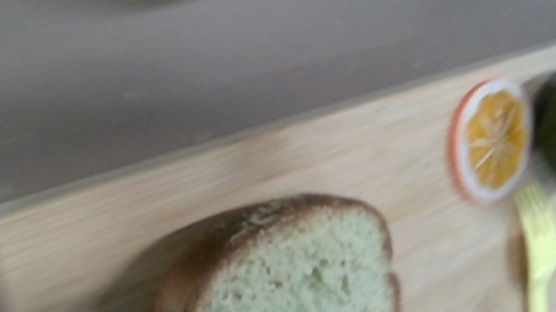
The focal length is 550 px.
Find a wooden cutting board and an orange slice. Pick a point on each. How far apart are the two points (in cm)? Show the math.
Wooden cutting board: pixel (75, 256), depth: about 17.4 cm
Orange slice: pixel (493, 122), depth: about 25.5 cm
Difference across the image: about 17.9 cm
Depth difference = 25.5 - 17.4 = 8.1 cm
Total distance = sqrt(difference across the image^2 + depth difference^2) = sqrt(17.9^2 + 8.1^2) = 19.6 cm
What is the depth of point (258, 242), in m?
0.168
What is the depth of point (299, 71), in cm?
22.3
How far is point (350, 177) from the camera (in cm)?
22.3
